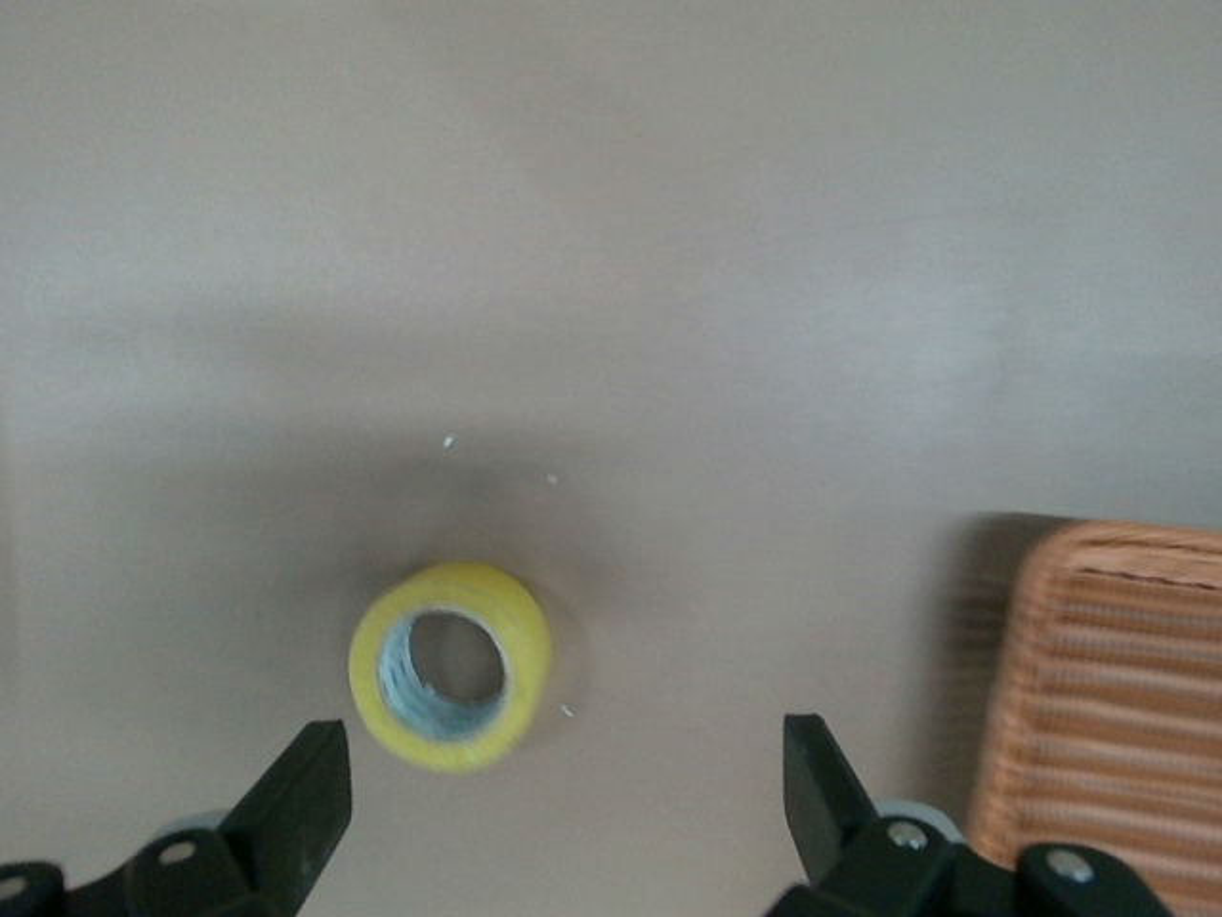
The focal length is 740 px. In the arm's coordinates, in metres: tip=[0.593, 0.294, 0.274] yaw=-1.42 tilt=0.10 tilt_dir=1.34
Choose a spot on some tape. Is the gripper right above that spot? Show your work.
Tape: pixel (443, 734)
Spot straight below the gripper: (637, 525)
Gap right in the picture ≈ -0.111 m
Gap up in the picture ≈ -0.116 m
Picture right, in the arm's axes = (cos(yaw), sin(yaw)) = (cos(-1.42), sin(-1.42)) = (0.150, -0.989)
Picture up, in the arm's axes = (-sin(yaw), cos(yaw)) = (0.989, 0.150)
Move = gap right × picture right + gap up × picture up = -0.111 × (0.150, -0.989) + (-0.116) × (0.989, 0.150) = (-0.131, 0.092) m
Goal = tip + move = (0.593, 0.294) + (-0.131, 0.092) = (0.462, 0.386) m
Length of the move = √((-0.131)² + 0.092²) = 0.160 m
Lined up (within 0.02 m)? 0.160 ≥ 0.02, so no
